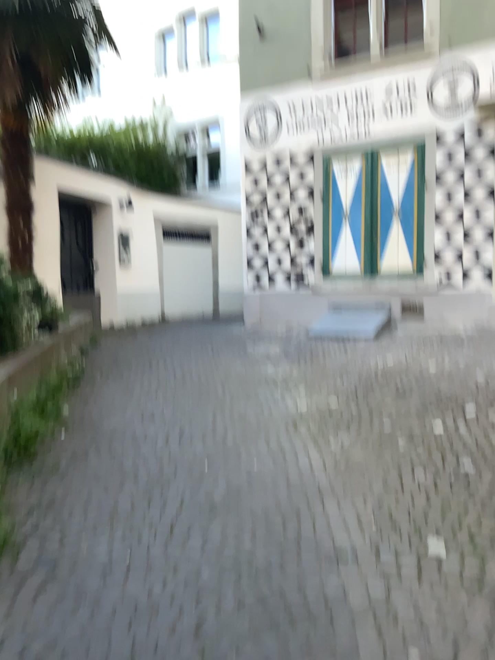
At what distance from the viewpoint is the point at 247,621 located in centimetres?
187

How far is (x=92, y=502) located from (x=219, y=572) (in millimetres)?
817

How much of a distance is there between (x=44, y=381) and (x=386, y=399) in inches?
106

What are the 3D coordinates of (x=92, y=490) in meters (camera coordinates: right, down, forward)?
(-0.77, 0.84, 2.77)

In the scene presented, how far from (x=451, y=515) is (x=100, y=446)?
6.64ft

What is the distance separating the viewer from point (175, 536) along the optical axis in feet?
7.77

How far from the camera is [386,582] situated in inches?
82.0

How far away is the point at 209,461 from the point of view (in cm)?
320

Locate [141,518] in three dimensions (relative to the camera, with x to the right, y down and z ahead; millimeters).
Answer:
(-476, 889, 2510)

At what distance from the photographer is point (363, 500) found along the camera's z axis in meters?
2.74

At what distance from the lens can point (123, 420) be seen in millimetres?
3920

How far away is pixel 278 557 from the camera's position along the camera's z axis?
7.38ft

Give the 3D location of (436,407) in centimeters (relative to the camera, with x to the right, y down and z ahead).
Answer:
(141, 63, 412)

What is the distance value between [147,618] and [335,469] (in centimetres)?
153

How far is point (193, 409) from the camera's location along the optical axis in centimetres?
422

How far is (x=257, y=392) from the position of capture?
4820 millimetres

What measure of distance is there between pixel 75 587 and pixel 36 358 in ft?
8.52

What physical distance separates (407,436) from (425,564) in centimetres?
146
